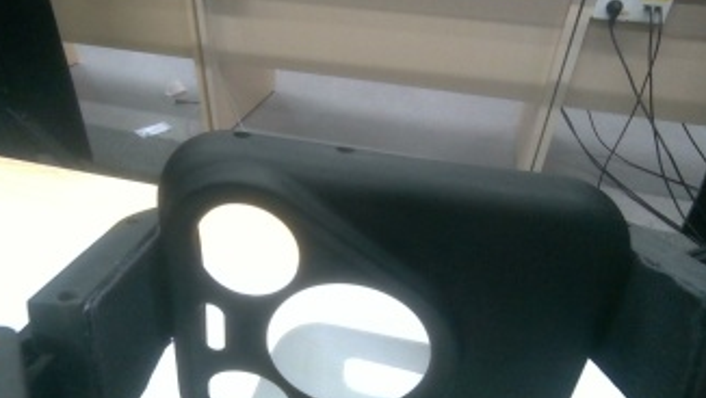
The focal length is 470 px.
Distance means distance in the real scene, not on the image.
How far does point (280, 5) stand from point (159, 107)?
35.30 inches

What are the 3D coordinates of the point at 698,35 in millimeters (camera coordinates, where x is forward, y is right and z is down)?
(1283, 903, -430)

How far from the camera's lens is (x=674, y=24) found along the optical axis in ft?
4.191

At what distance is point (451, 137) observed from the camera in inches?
79.30

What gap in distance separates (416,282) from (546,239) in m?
0.021

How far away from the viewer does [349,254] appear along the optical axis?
7.4 centimetres

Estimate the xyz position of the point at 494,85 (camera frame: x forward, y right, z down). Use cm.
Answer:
(155.3, 45.6, -36.9)

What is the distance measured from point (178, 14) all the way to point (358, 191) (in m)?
1.750

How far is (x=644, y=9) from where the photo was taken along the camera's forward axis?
1.267m

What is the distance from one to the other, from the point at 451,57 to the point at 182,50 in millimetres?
946

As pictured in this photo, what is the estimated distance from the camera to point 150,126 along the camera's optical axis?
6.362 feet

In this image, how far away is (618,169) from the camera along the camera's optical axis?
1798 mm

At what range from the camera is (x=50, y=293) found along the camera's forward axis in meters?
0.063

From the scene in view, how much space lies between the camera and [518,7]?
138.7 centimetres

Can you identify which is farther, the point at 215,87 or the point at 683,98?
the point at 215,87

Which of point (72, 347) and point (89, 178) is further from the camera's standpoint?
point (89, 178)

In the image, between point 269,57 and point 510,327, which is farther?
point 269,57

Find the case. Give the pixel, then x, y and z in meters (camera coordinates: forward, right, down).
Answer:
[516, 262], at (0.076, 0.026, 0.010)
